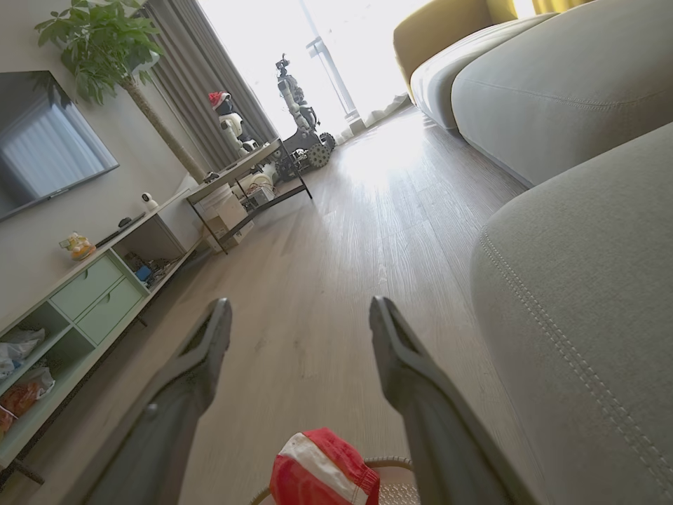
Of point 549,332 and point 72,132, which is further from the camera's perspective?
point 72,132

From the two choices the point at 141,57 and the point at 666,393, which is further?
the point at 141,57

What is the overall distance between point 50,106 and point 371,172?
219.6 centimetres

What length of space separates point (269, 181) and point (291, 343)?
243.1cm

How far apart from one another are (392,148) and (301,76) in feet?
5.72

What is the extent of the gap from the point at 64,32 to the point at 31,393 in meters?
2.68

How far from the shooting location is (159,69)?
134.26 inches

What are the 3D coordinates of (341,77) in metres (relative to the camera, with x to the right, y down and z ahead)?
(0.049, -1.794, 3.598)

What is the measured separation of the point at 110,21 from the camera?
2533 mm

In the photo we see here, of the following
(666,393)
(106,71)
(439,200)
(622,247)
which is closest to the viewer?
(666,393)

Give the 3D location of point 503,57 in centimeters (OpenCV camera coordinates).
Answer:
(52.0, -60.9, 114.2)

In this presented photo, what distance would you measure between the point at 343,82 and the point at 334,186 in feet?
5.70

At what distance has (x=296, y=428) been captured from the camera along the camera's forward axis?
2.619 feet

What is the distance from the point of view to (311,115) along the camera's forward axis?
330.3 cm

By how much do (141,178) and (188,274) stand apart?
0.94 meters

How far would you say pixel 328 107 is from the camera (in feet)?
12.24

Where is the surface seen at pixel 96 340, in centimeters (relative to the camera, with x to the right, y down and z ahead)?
(-111.0, 41.0, 149.9)

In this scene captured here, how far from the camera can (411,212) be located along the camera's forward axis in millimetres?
1467

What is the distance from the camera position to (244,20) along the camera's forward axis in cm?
343.4

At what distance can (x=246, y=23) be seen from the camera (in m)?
3.44

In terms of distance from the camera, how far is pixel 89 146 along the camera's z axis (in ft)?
7.47

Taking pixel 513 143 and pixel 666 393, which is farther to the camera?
pixel 513 143

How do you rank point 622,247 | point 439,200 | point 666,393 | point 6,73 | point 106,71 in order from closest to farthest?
point 666,393 < point 622,247 < point 439,200 < point 6,73 < point 106,71
